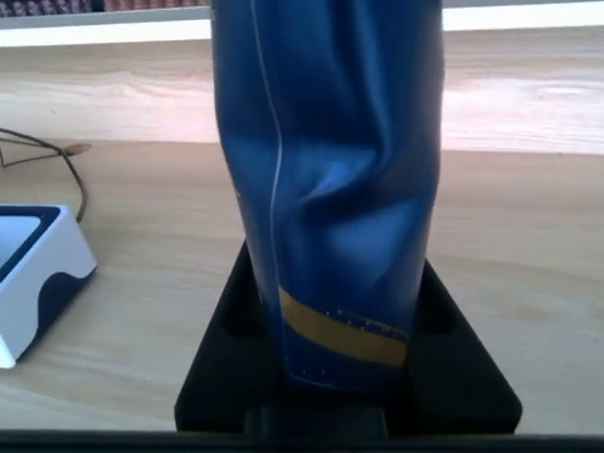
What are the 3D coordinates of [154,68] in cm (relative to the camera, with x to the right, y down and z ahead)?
(-19.9, -21.2, 54.7)

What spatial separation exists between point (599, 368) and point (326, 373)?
272 millimetres

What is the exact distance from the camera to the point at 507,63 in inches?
17.01

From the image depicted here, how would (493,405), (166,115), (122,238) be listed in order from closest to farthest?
(493,405)
(122,238)
(166,115)

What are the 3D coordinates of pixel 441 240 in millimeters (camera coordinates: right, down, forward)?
(123, 13, 368)

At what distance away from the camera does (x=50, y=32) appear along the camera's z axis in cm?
42.6

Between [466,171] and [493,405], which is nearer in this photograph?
[493,405]

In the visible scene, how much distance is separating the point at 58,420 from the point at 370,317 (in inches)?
10.50

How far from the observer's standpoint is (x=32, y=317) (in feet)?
0.939

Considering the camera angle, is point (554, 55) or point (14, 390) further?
point (554, 55)

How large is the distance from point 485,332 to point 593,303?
0.287 feet

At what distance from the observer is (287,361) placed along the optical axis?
0.223 feet

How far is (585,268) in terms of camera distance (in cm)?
32.8

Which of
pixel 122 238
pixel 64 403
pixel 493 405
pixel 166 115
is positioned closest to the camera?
pixel 493 405

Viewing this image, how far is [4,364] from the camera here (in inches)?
10.61

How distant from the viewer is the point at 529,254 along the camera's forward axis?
34.6 cm

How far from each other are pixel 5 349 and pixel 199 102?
15.43 inches

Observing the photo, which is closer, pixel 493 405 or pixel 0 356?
pixel 493 405

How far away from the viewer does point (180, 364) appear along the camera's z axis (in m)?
0.276

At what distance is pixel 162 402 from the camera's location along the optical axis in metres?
0.254

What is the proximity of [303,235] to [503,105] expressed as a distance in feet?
1.571

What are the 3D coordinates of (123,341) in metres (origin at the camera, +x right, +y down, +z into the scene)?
(-0.130, 0.084, 0.296)

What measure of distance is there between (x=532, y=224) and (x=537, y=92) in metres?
0.161
